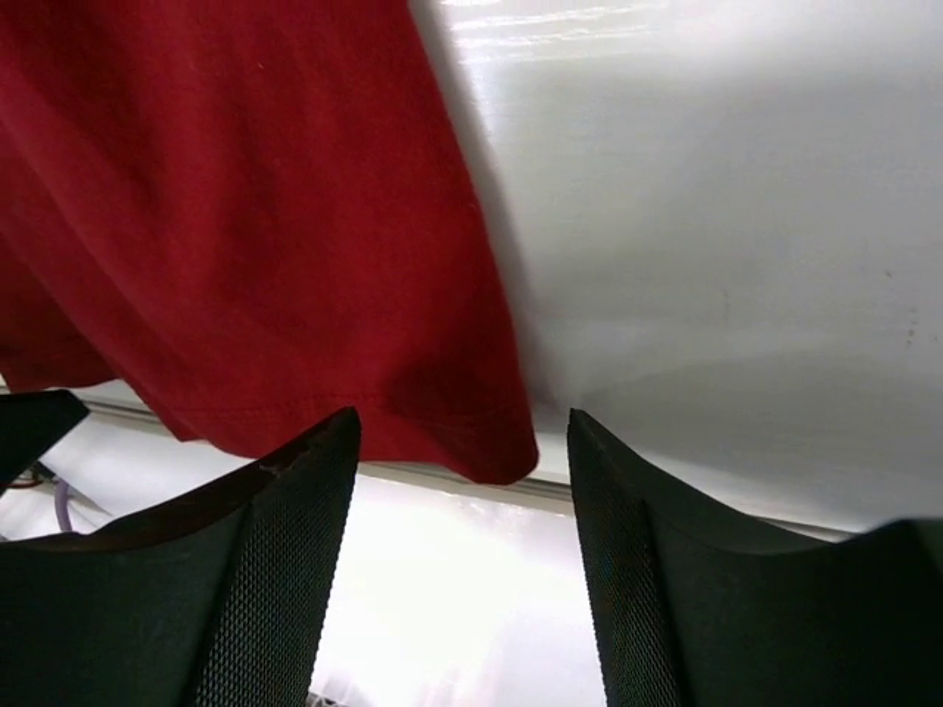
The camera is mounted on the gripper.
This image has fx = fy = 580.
**Question:** How far forward of the tool tip is the red cloth at (243, 229), along the tool axis?
**Answer:** About 0.020 m

**Question:** What left-right shift would put the TCP in line with the red cloth at (243, 229)?
**Answer:** Left: 0.047 m

